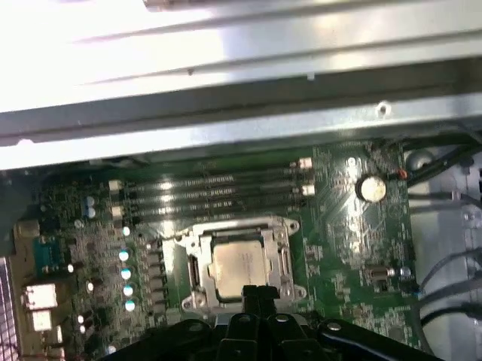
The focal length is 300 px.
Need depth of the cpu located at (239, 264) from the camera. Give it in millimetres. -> around 241 millimetres
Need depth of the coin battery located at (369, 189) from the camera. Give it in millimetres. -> around 241 millimetres
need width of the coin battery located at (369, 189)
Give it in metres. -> around 0.024 metres
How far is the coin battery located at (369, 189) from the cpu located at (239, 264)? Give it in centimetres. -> around 12.1 centimetres
